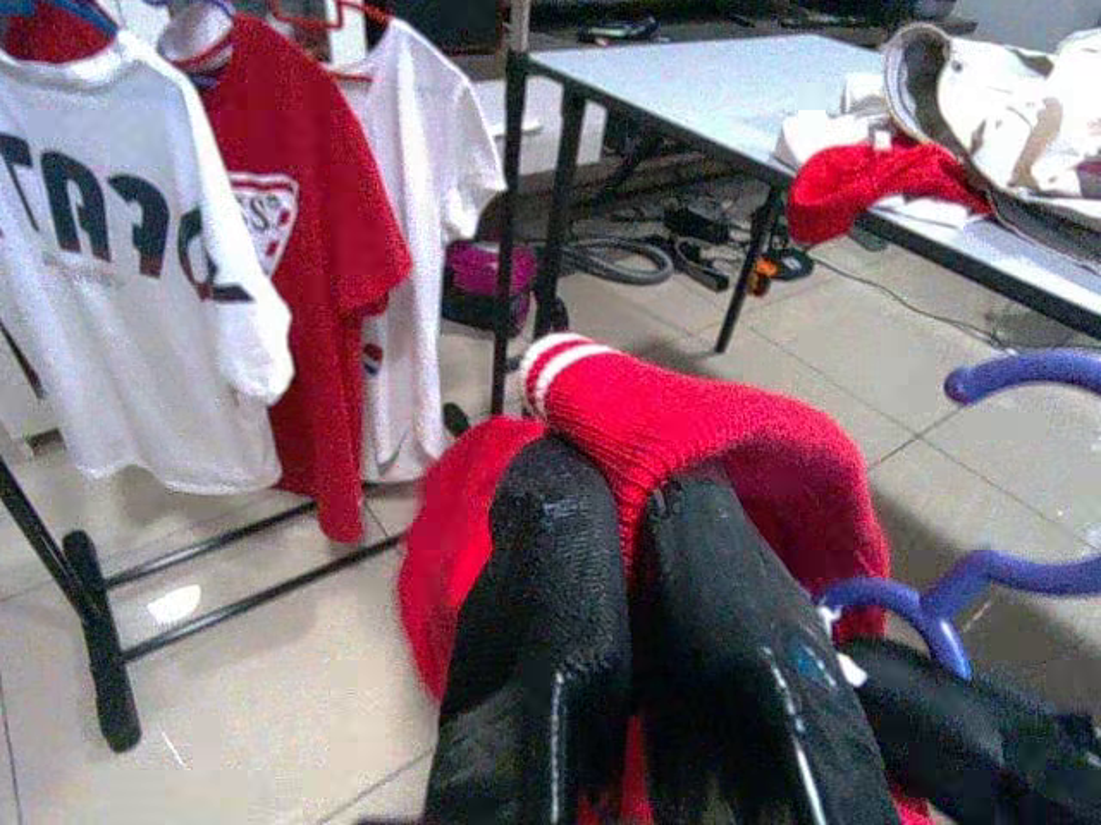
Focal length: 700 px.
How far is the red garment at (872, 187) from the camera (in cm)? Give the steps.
Physical size ≈ 16.3 cm
Edges: (789, 201), (964, 172)
Size in pixels = √((964 − 789)² + (201 − 172)²) = 177 px
Distance from the camera = focal length × physical size ÷ size in pixels = 700 × 16.3 ÷ 177 = 64.5 cm
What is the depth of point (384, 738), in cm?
90.6
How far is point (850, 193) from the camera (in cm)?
65.6
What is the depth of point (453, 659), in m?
0.07
